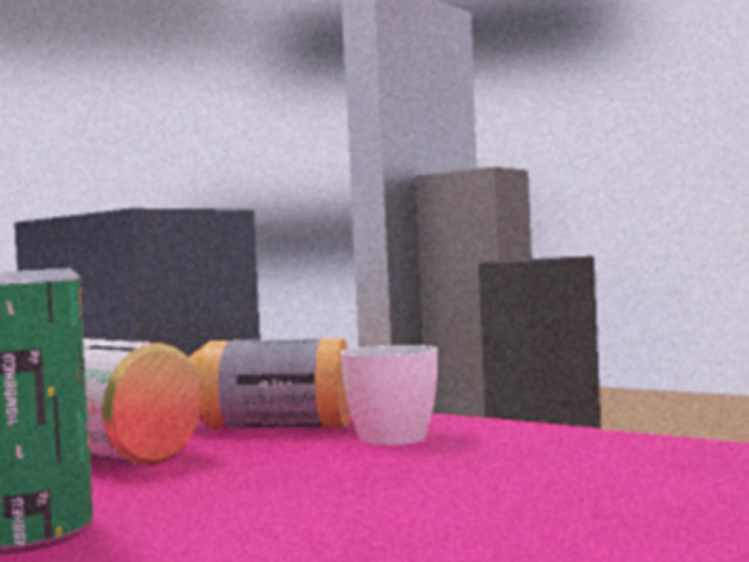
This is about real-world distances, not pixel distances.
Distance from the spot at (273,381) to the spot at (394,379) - 4 inches
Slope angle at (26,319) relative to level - 90°
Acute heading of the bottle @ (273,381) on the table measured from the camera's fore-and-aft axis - 83°
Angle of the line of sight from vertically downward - 88°
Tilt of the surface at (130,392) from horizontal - 90°
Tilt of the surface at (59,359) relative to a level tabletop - 90°
